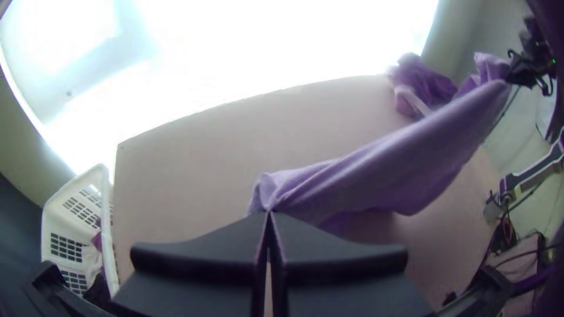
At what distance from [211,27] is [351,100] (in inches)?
19.03

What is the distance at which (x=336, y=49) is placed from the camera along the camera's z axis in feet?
2.323

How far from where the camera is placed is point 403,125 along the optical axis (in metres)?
0.508

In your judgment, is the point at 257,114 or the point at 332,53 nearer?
the point at 257,114

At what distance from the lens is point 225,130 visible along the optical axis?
49.5 centimetres

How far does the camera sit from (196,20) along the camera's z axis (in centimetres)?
46.3

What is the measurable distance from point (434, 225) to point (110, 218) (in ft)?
2.441

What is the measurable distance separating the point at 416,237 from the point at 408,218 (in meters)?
0.048

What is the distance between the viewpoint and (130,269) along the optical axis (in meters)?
0.293

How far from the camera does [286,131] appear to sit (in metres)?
0.487

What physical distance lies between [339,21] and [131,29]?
0.726 meters

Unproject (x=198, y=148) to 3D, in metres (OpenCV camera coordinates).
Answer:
(-0.164, -0.032, 0.462)

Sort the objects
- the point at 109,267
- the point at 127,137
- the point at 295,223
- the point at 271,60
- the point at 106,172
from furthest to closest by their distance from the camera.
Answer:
1. the point at 271,60
2. the point at 127,137
3. the point at 106,172
4. the point at 109,267
5. the point at 295,223

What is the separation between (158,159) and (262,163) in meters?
0.255

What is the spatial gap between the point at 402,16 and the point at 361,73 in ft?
1.560

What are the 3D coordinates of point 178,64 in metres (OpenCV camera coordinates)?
(-0.285, -0.313, 0.546)

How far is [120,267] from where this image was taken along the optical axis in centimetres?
29.0

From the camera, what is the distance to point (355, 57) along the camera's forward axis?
76.5cm

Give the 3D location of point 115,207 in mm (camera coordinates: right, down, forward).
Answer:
(-357, 106, 369)

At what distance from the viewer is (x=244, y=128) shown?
1.631ft

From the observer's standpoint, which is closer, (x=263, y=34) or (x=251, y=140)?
(x=251, y=140)

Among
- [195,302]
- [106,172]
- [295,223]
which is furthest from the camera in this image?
[106,172]

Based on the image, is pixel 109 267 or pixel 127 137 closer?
pixel 109 267
